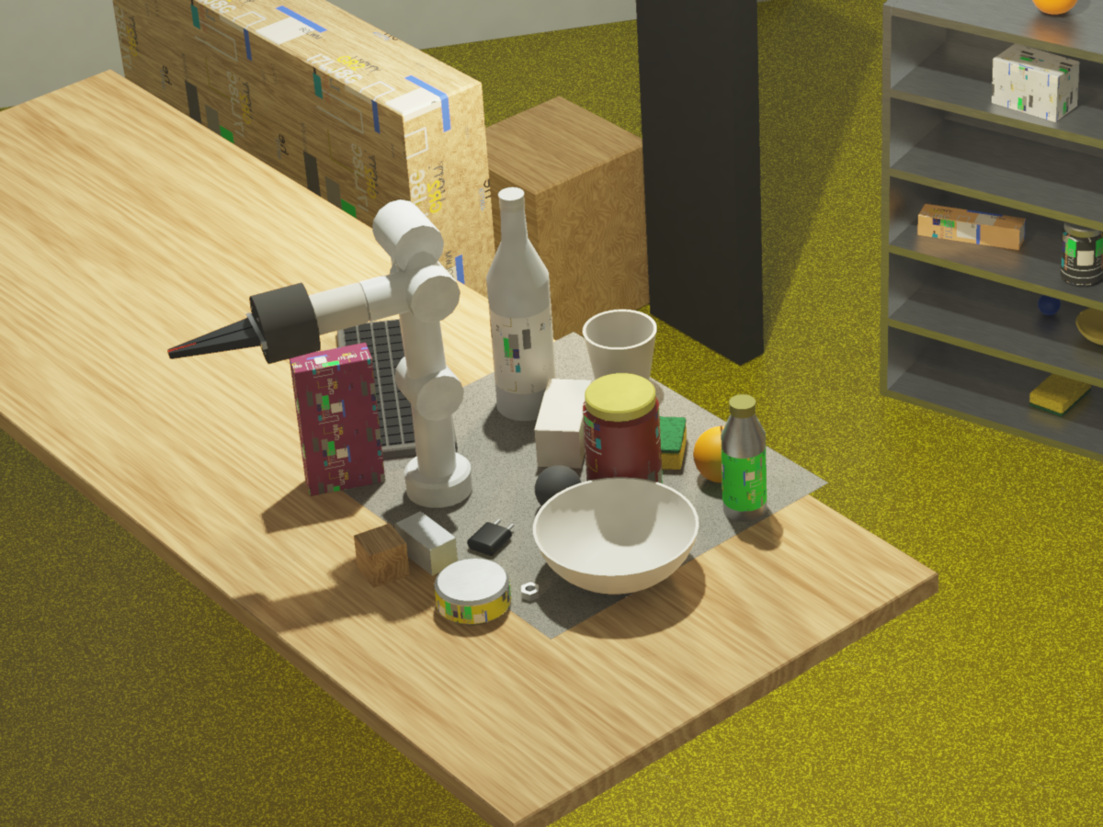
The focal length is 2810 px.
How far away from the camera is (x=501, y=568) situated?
10.389 feet

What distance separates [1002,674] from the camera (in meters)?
4.362

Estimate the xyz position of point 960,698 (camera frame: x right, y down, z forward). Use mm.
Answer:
(630, 439, 4319)

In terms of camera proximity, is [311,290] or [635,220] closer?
[311,290]

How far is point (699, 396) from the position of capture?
16.583 feet

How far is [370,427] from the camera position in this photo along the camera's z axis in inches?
131.25

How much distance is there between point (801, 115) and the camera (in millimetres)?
5915

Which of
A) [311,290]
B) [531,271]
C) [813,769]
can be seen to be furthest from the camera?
[813,769]

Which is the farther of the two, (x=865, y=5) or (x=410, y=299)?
(x=865, y=5)

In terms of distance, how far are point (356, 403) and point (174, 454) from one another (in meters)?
0.284

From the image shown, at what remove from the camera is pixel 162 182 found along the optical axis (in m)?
4.036

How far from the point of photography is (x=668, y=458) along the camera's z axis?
3.356 metres

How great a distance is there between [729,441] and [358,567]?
452 mm

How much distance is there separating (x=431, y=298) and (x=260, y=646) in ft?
5.009

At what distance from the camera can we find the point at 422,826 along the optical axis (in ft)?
13.615

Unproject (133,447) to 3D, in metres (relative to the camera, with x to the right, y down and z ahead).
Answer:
(-0.518, 0.042, 3.476)

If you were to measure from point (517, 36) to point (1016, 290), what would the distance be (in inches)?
67.86

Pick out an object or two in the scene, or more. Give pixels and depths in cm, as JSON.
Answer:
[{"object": "plug", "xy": [490, 538], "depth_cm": 324.9}, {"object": "cup", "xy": [620, 343], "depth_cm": 352.6}]
